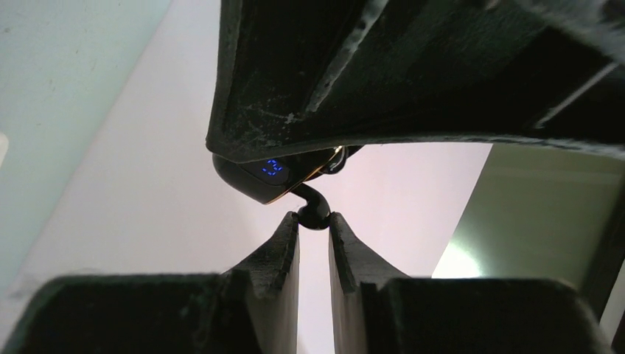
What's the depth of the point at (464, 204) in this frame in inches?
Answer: 37.1 inches, roughly.
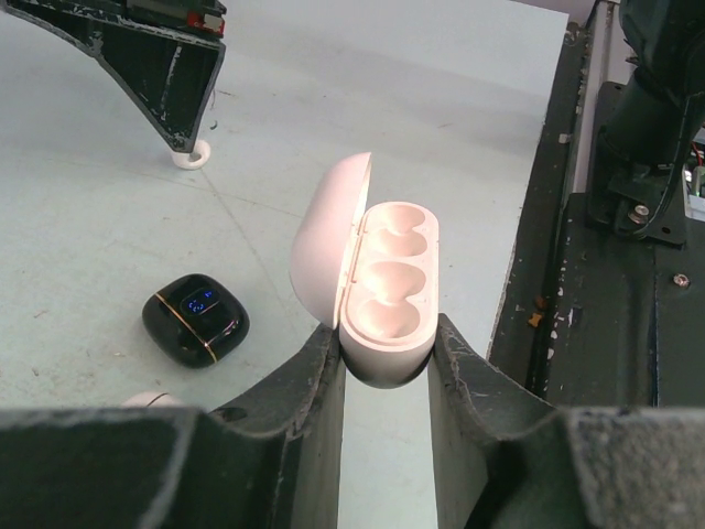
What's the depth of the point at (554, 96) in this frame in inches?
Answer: 17.5 inches, roughly.
